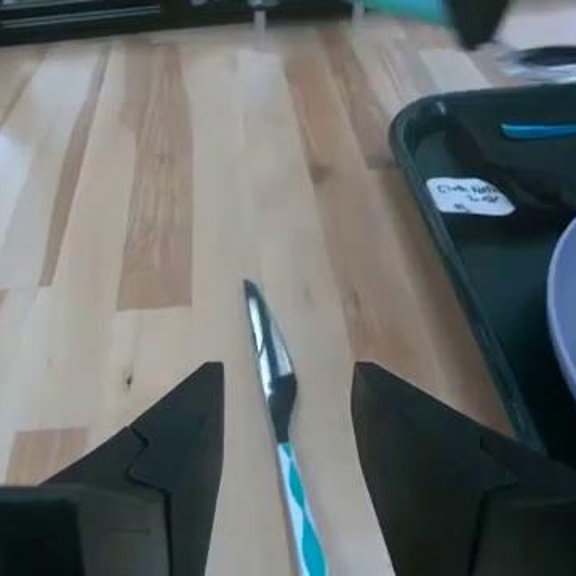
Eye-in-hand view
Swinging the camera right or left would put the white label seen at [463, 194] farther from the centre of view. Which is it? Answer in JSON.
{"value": "left"}
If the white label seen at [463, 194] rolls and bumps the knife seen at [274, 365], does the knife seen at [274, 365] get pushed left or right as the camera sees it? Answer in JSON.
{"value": "left"}
